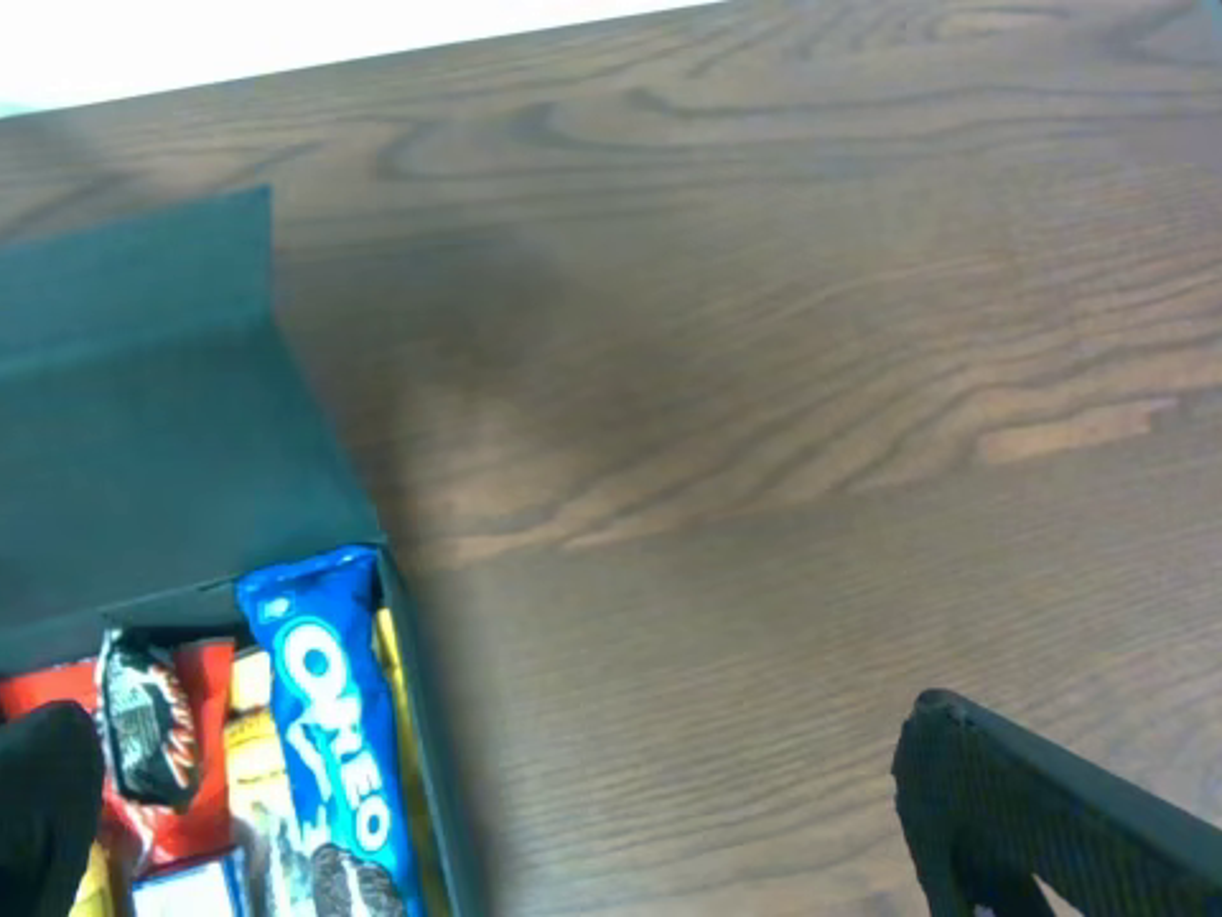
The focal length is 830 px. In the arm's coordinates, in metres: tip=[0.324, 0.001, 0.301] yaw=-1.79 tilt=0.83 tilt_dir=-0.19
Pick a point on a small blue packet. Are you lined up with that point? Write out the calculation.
Small blue packet: at (309, 597)
Going straight down, the gripper lands at: (512, 794)
Gap right in the picture ≈ -0.082 m
Gap up in the picture ≈ 0.073 m
Picture right, in the arm's axes = (cos(yaw), sin(yaw)) = (cos(-1.79), sin(-1.79)) = (-0.217, -0.976)
Picture up, in the arm's axes = (-sin(yaw), cos(yaw)) = (0.976, -0.217)
Move = gap right × picture right + gap up × picture up = -0.082 × (-0.217, -0.976) + 0.073 × (0.976, -0.217) = (0.089, 0.064) m
New position = tip + move = (0.324, 0.001) + (0.089, 0.064) = (0.413, 0.065) m
Length of the move = √(0.089² + 0.064²) = 0.110 m
Lined up (within 0.02 m)? 0.110 ≥ 0.02, so no
